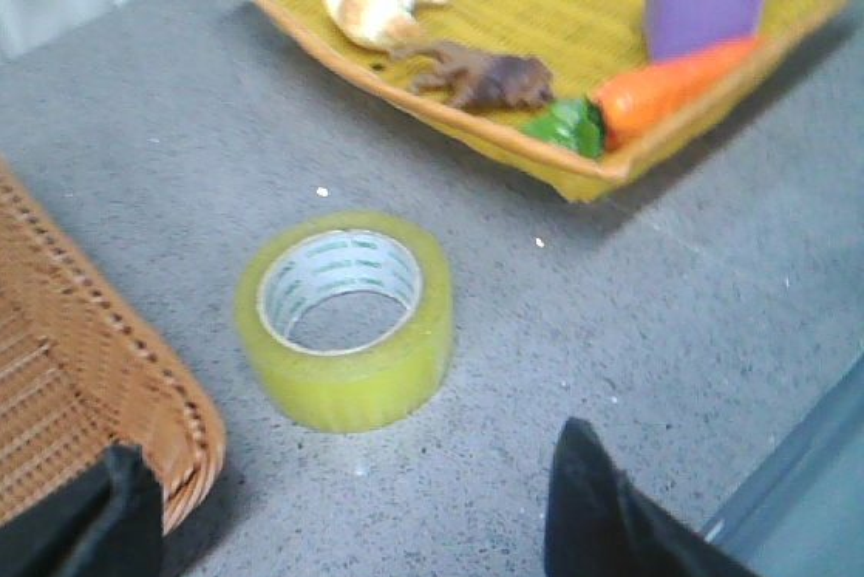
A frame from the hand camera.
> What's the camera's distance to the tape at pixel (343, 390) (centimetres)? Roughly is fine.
35 centimetres
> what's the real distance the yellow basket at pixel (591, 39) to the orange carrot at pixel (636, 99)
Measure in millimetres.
136 millimetres
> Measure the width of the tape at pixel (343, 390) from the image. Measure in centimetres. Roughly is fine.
10 centimetres
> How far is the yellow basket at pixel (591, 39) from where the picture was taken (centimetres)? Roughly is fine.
54 centimetres
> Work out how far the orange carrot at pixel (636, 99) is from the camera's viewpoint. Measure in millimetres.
425 millimetres
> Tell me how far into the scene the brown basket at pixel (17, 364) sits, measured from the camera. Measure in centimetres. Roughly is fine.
42 centimetres
